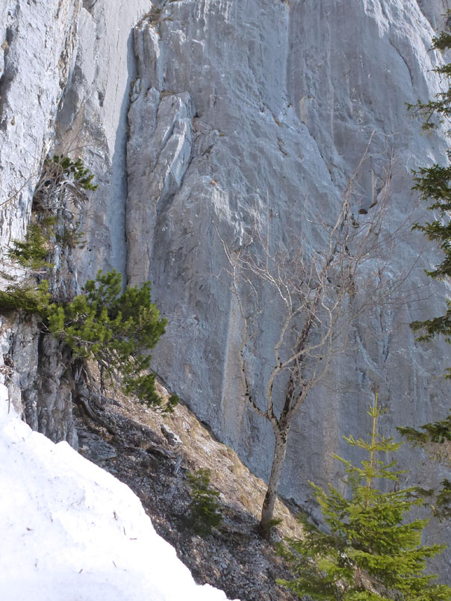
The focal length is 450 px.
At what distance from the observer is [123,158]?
1752 cm

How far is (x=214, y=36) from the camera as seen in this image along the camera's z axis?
777 inches

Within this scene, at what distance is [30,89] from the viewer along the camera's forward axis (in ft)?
34.0

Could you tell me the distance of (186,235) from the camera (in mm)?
15978

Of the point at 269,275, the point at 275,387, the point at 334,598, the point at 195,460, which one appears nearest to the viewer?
the point at 334,598

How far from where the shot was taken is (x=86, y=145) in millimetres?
15096

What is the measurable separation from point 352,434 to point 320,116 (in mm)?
12872

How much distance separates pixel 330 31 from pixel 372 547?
68.5ft

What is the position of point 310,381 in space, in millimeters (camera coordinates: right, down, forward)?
(1604, 1525, 8571)

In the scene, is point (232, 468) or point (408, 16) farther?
point (408, 16)

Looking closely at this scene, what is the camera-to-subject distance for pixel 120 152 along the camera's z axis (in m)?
17.5

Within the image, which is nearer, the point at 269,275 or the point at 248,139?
the point at 269,275

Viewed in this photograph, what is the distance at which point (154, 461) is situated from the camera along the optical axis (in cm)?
967

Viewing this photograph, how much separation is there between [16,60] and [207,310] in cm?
885

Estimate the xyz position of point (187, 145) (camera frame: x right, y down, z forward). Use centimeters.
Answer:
(-152, -614, 1749)

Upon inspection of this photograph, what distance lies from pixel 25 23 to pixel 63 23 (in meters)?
2.52

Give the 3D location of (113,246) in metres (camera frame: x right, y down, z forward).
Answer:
(-4.02, -1.95, 16.26)

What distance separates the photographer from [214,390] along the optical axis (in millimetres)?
14519

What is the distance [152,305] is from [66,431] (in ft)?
9.71

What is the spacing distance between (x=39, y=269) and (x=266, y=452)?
9.03m

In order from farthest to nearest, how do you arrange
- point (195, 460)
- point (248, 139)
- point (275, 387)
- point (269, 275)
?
point (248, 139), point (275, 387), point (195, 460), point (269, 275)

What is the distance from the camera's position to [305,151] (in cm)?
1792
